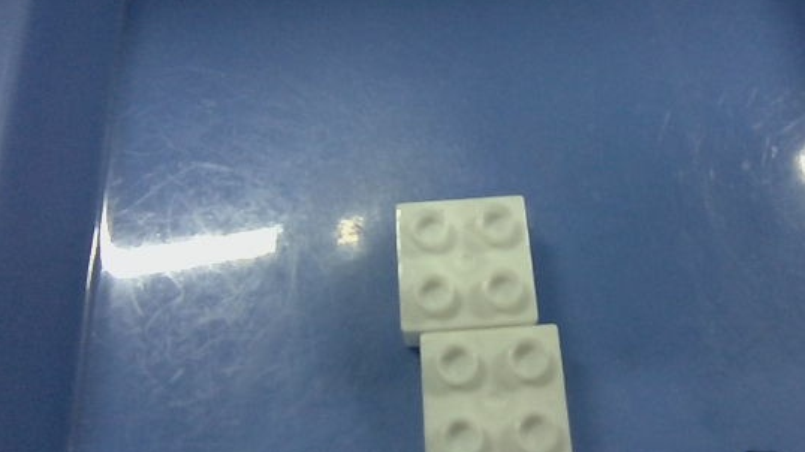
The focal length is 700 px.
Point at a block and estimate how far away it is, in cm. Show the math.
Pixel: (494, 386)
Endpoints: (424, 407), (564, 397)
Apparent size = sqrt((564 - 424)^2 + (407 - 397)^2) = 140 px
True size: about 3.1 cm
Depth = focal length * true size / apparent size = 700 * 3.1 / 140 = 15.5 cm
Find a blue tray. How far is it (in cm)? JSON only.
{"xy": [693, 57], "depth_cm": 21.2}
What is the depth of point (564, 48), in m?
0.21
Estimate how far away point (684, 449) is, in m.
0.17
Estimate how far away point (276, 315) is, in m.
0.18
